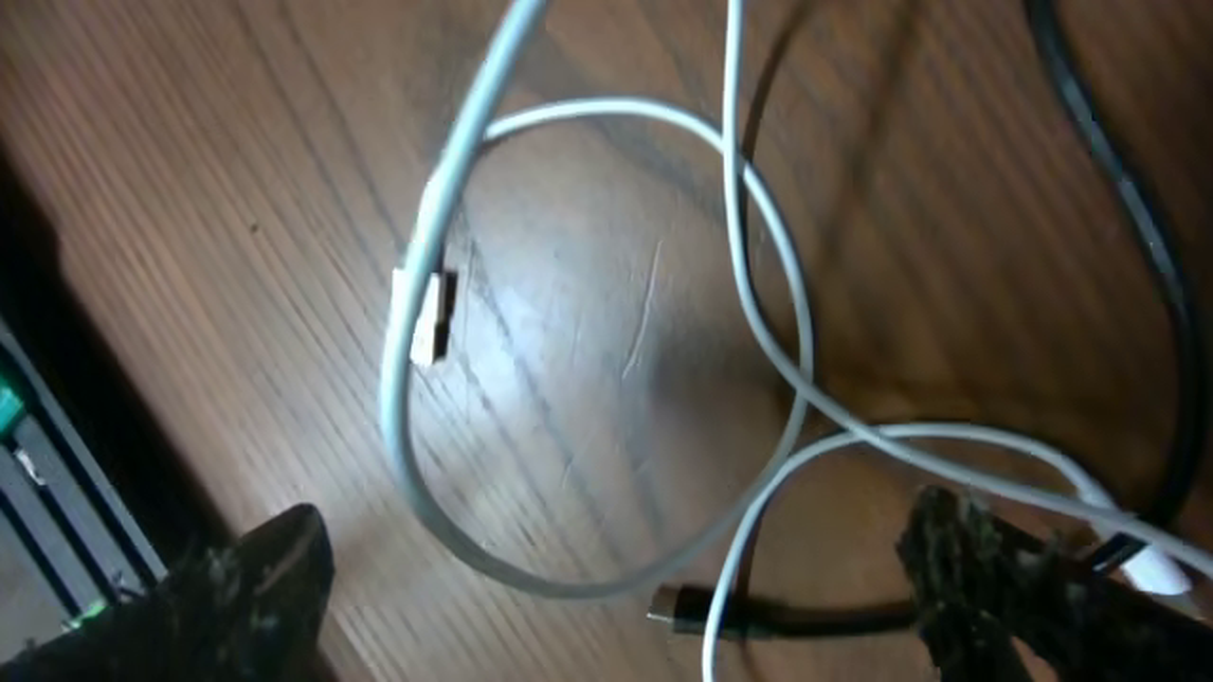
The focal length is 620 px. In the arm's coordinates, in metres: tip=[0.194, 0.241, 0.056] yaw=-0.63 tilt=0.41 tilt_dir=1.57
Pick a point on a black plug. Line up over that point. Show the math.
Black plug: pixel (675, 610)
Where the gripper would land: (667, 446)
Error right in the image: about 0.003 m
Error up in the image: about -0.046 m
Image right, in the arm's axes = (cos(yaw), sin(yaw)) = (cos(-0.63), sin(-0.63)) = (0.808, -0.589)
Image up, in the arm's axes = (-sin(yaw), cos(yaw)) = (0.589, 0.808)
Move = error right * image right + error up * image up = 0.003 * (0.808, -0.589) + (-0.046) * (0.589, 0.808) = (-0.025, -0.039) m
Goal = tip + move = (0.194, 0.241) + (-0.025, -0.039) = (0.169, 0.202) m
Distance to move = sqrt((-0.025)^2 + (-0.039)^2) = 0.046 m
Lined up before the move (within 0.02 m)? 0.046 >= 0.02, so no
